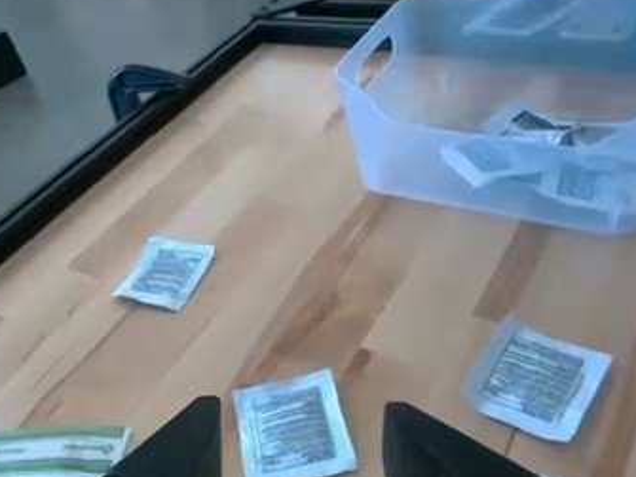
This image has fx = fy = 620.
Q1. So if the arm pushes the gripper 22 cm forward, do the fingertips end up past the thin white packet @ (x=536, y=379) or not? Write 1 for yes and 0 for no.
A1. 1

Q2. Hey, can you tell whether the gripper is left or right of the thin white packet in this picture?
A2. Left.

